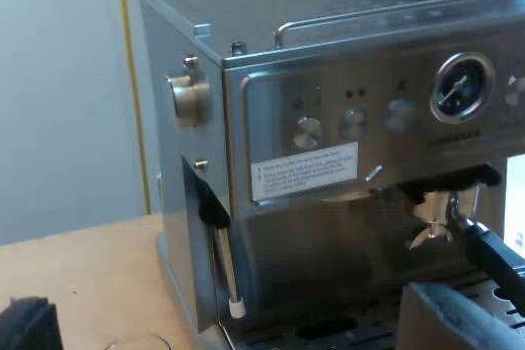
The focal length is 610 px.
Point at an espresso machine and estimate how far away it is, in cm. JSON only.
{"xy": [339, 170], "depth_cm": 37.4}
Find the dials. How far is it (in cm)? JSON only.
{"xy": [354, 124], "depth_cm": 36.3}
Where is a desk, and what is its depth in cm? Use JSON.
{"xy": [5, 272], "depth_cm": 73.0}
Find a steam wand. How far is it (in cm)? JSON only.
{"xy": [225, 264], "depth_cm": 49.3}
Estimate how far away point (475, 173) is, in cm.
47.5
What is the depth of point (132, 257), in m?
0.739
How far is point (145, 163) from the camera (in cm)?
122.5
